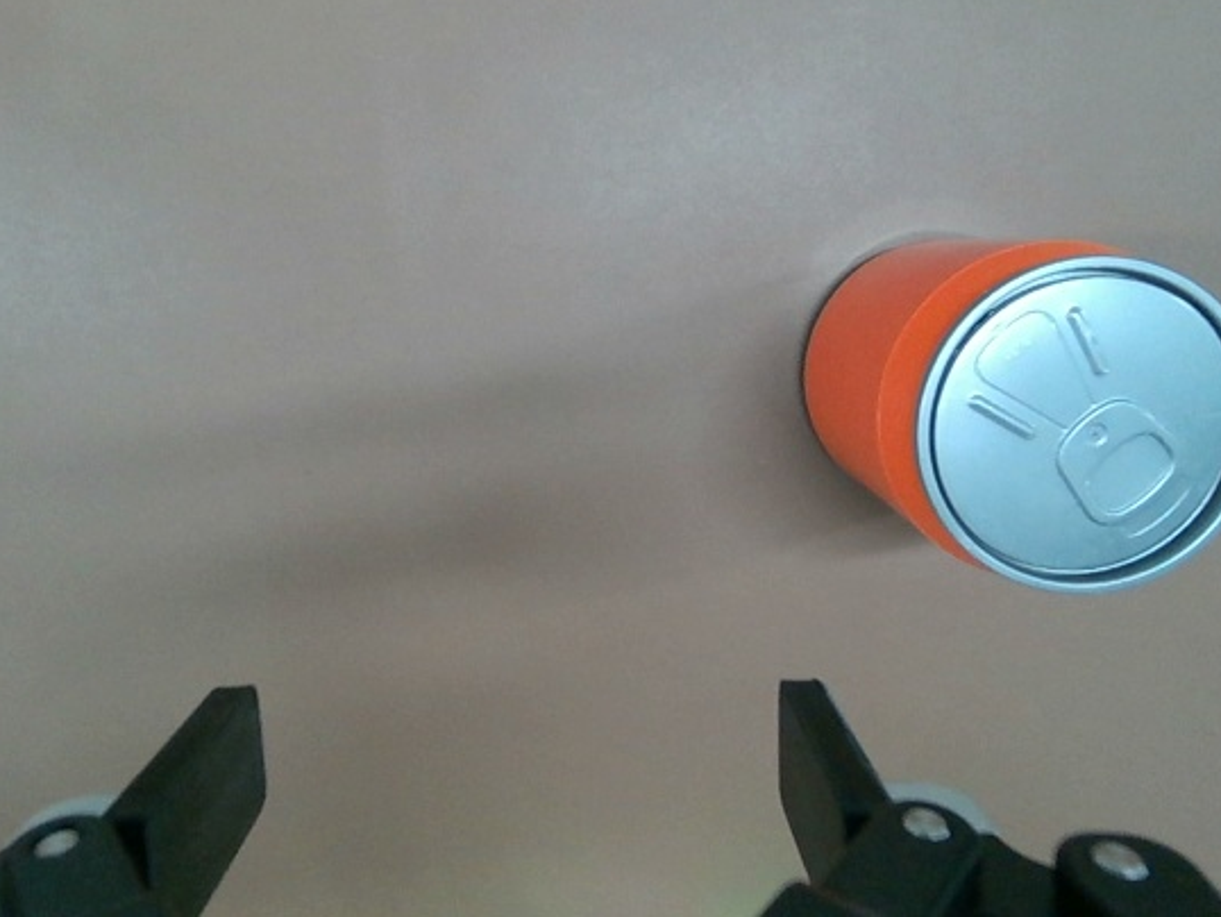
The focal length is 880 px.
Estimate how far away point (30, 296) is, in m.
0.628
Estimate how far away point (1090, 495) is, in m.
0.422
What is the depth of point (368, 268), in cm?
61.9
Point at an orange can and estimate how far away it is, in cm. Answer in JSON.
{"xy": [1051, 400], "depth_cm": 41.6}
